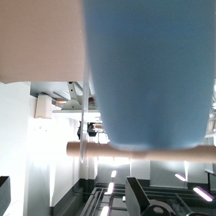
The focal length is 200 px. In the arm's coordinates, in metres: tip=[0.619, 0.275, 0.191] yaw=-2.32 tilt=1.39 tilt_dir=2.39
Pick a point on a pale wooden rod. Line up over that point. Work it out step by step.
Pale wooden rod: at (85, 149)
Where the gripper would land: (69, 151)
Gap right in the picture ≈ 0.013 m
Gap up in the picture ≈ 0.007 m
Picture right, in the arm's axes = (cos(yaw), sin(yaw)) = (cos(-2.32), sin(-2.32)) = (-0.681, -0.732)
Picture up, in the arm's axes = (-sin(yaw), cos(yaw)) = (0.732, -0.681)
Move = gap right × picture right + gap up × picture up = 0.013 × (-0.681, -0.732) + 0.007 × (0.732, -0.681) = (-0.004, -0.014) m
New position = tip + move = (0.619, 0.275) + (-0.004, -0.014) = (0.615, 0.261) m
Length of the move = √((-0.004)² + (-0.014)²) = 0.015 m
Lined up already (within 0.02 m)? 0.015 < 0.02, so yes
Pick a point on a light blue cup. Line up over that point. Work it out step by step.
Light blue cup: at (150, 64)
Where the gripper would land: (69, 151)
Gap right in the picture ≈ 0.060 m
Gap up in the picture ≈ 0.028 m
Picture right, in the arm's axes = (cos(yaw), sin(yaw)) = (cos(-2.32), sin(-2.32)) = (-0.681, -0.732)
Picture up, in the arm's axes = (-sin(yaw), cos(yaw)) = (0.732, -0.681)
Move = gap right × picture right + gap up × picture up = 0.060 × (-0.681, -0.732) + 0.028 × (0.732, -0.681) = (-0.020, -0.063) m
New position = tip + move = (0.619, 0.275) + (-0.020, -0.063) = (0.599, 0.212) m
Length of the move = √((-0.020)² + (-0.063)²) = 0.066 m
Lined up already (within 0.02 m)? 0.066 ≥ 0.02, so no
